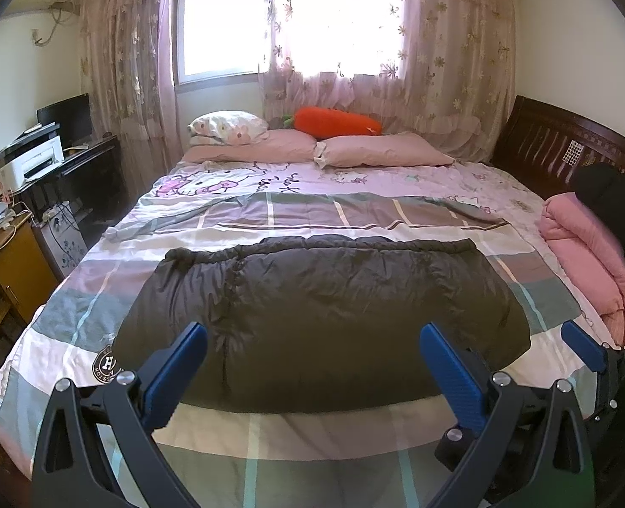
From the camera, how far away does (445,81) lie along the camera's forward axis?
141.1cm

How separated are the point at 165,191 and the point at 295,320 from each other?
1060 mm

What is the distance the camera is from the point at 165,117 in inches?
59.26

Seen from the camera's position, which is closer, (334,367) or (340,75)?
(334,367)

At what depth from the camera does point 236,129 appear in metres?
1.284

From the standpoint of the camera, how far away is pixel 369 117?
163.5 cm

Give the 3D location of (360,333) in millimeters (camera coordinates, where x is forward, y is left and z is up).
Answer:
(326, -63, -104)

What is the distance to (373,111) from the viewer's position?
1610 mm

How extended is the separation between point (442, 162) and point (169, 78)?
6.566ft

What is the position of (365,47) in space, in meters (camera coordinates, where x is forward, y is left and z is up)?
(1.296, -0.356, 1.377)

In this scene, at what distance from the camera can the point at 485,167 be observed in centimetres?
157.7

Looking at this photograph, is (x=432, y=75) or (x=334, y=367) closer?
(x=334, y=367)

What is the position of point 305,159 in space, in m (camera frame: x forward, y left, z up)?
(1.380, 0.040, 0.529)

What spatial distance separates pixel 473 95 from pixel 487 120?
9.64 inches

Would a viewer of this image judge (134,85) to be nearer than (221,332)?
No

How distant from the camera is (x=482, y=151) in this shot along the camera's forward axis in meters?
1.692

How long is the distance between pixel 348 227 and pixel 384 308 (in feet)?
1.538

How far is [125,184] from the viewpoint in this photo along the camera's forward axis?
5.656 ft

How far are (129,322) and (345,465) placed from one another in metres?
0.392

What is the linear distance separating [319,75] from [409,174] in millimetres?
916

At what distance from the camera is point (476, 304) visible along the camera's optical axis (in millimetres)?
368
